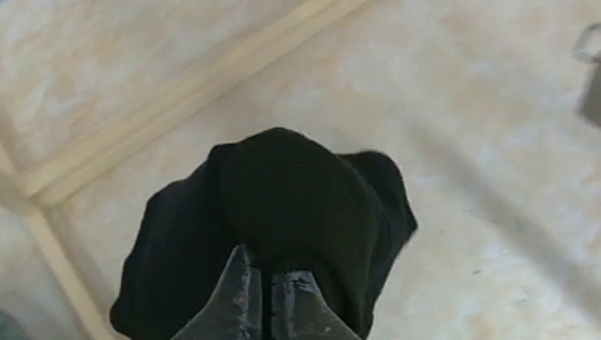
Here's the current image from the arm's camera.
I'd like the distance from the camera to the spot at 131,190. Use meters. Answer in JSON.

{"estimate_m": 0.498}

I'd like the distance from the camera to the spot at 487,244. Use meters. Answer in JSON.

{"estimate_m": 0.481}

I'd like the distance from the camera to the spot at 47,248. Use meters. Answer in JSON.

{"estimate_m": 0.465}

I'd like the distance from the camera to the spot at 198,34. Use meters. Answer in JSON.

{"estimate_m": 0.532}

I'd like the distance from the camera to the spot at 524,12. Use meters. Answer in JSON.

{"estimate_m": 0.527}

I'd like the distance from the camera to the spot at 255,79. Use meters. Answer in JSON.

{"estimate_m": 0.520}

